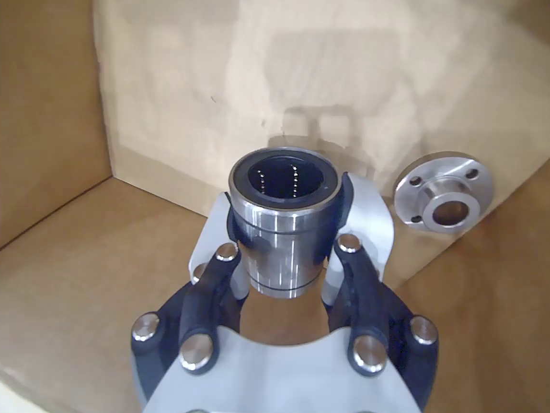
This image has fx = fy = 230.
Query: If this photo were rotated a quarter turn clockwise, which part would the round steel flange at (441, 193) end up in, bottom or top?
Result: Bottom
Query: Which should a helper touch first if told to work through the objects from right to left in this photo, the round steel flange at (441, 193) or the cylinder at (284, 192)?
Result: The round steel flange
